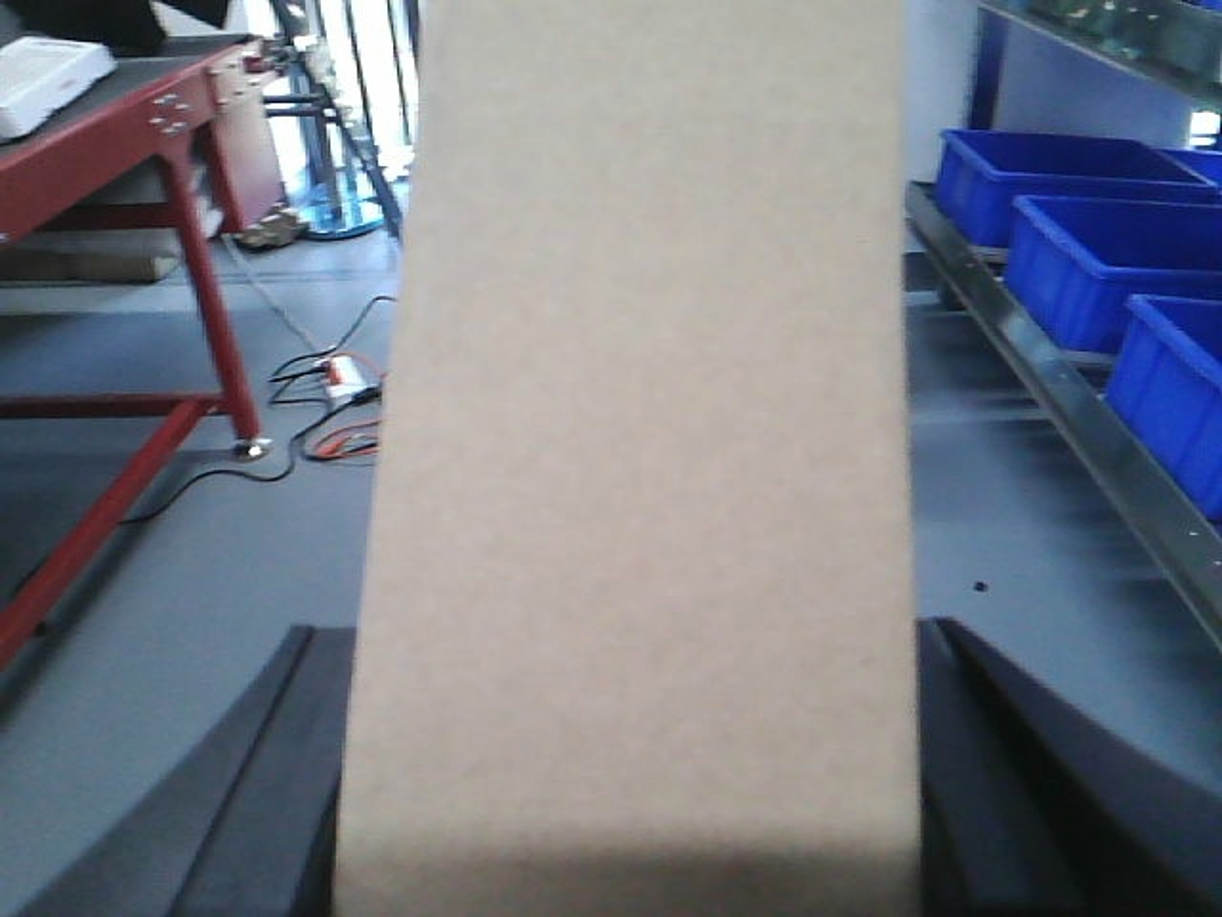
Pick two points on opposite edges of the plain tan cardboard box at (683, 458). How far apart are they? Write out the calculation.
Real size ≈ 4.3 cm
Endpoints: (384, 458), (904, 458)
Size in the image = 904 − 384 = 520 px
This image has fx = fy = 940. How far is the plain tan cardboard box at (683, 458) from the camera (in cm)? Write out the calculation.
Distance from the camera = focal length × real size ÷ size in the image = 940 × 4.3 ÷ 520 = 7.8 cm
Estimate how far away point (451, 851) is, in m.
0.071
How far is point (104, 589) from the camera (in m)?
1.785
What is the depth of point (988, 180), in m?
1.965
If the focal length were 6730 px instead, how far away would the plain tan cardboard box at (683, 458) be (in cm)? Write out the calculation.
Distance from the camera = focal length × real size ÷ size in the image = 6730 × 4.3 ÷ 520 = 55.7 cm
